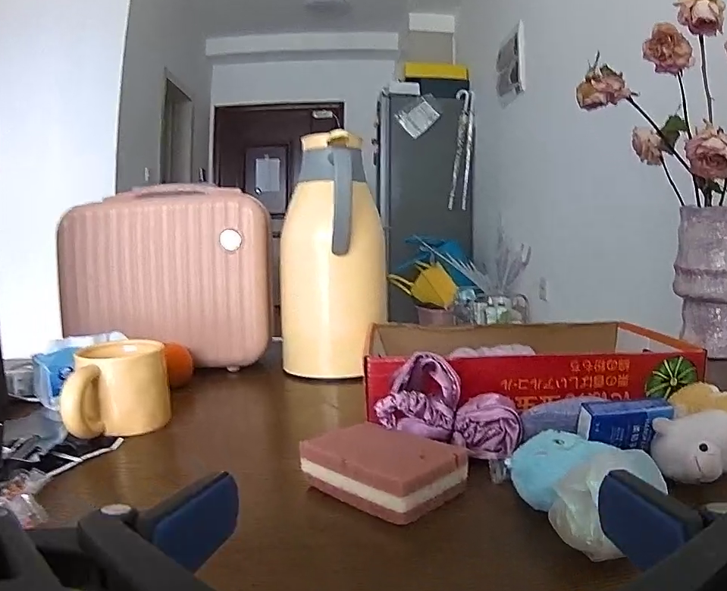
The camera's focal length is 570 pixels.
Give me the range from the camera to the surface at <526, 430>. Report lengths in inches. approximately 15.9 in
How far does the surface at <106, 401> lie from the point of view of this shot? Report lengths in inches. approximately 18.7 in
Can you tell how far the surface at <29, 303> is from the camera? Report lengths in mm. approximately 2709 mm
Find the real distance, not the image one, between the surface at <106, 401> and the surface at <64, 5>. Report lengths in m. approximately 3.087 m
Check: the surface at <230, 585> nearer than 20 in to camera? yep
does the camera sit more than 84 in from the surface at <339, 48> yep
